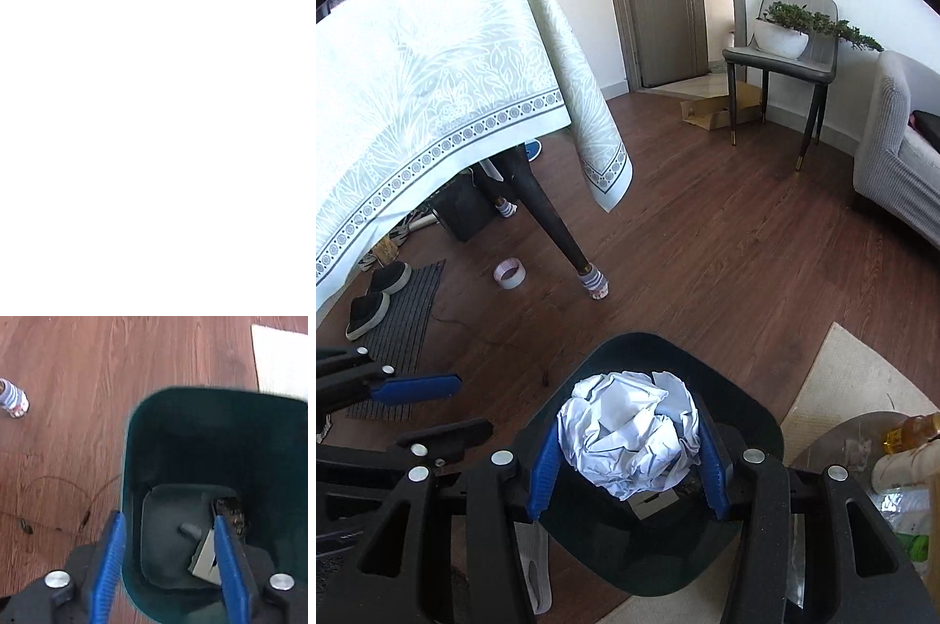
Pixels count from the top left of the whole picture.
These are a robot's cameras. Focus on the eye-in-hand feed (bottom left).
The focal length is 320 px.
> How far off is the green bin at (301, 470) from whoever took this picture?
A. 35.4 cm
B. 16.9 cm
A
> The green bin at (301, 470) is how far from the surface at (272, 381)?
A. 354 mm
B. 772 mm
A
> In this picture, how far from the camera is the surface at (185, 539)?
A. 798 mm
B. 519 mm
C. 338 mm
B
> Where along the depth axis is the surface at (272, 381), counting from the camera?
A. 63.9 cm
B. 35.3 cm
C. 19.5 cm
A
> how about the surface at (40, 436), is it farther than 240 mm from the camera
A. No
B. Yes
B
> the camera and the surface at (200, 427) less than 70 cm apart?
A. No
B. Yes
B
